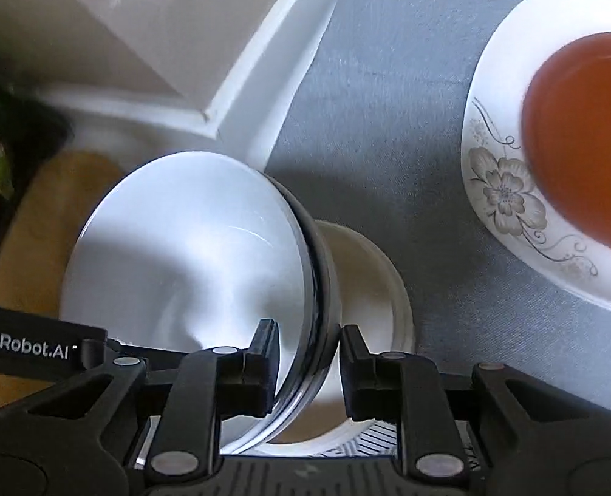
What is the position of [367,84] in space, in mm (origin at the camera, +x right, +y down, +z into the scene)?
(44, -115, 302)

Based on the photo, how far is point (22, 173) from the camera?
0.462 metres

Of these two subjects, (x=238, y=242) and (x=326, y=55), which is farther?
(x=326, y=55)

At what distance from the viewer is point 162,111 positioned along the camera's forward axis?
0.320 metres

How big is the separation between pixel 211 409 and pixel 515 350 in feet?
0.620

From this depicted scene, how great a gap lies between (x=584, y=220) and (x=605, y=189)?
0.025 m

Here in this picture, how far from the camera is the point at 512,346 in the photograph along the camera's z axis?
21.4cm

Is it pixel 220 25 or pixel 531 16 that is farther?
pixel 220 25

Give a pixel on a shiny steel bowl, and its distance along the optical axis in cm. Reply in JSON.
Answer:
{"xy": [189, 243], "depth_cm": 18.6}

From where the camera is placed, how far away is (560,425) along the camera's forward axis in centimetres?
6.2

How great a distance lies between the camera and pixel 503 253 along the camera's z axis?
0.230m

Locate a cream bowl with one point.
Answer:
[371,279]

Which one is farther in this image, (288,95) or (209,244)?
(288,95)

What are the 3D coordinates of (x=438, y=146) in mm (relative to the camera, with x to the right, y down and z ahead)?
(82, -63, 266)

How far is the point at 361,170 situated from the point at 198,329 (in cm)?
15.1

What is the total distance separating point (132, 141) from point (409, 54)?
0.857 ft

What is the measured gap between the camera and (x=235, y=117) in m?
0.306

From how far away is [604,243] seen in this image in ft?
0.640

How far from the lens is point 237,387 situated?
95 millimetres
